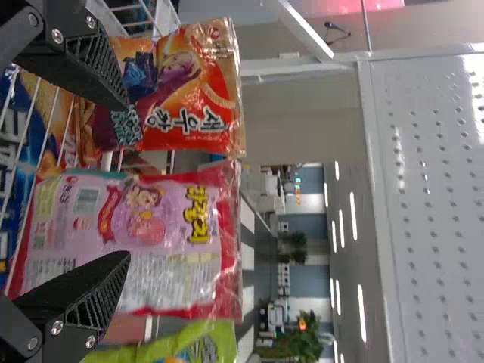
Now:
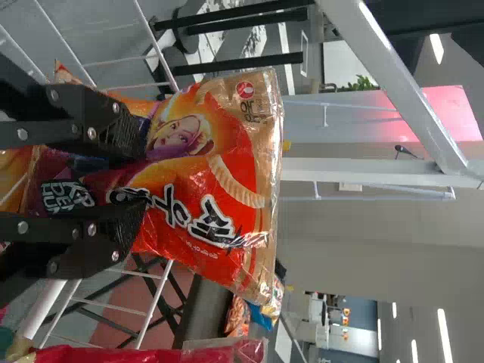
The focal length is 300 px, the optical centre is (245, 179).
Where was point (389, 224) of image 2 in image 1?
[323, 97]
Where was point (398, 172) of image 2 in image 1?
[297, 64]
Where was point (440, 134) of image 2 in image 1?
[315, 41]
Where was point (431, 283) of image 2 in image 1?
[358, 141]
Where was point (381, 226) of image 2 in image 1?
[317, 100]
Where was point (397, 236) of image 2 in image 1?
[330, 107]
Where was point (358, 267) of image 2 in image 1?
[300, 138]
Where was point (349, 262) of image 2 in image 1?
[293, 136]
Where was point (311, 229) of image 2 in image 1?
[259, 112]
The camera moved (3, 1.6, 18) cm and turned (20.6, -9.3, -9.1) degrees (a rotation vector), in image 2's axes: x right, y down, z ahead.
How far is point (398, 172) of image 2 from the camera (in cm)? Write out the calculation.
Same point in image 1: (297, 64)
Lens distortion: small
Corrected for the turn = (297, 64) rotated by (-20.6, 9.3, 9.1) degrees = (353, 188)
Shift in x = 353 - 398 = -45 px
Pixels from centre = 353 - 245 = 108 px
Depth = (focal length * move right - pixels from centre * move ahead) / shift = (300 * 3 - 108 * 18) / (-45) = (900 - 1944) / (-45) = -1044 / (-45) = 23.2 cm
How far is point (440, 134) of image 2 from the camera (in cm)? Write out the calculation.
Same point in image 1: (315, 41)
Lens distortion: small
Corrected for the turn = (315, 41) rotated by (-20.6, 9.3, 9.1) degrees = (373, 169)
Shift in x = 373 - 440 = -67 px
Pixels from centre = 373 - 245 = 128 px
Depth = (focal length * move right - pixels from centre * move ahead) / shift = (300 * 3 - 128 * 18) / (-67) = (900 - 2304) / (-67) = -1404 / (-67) = 21.0 cm
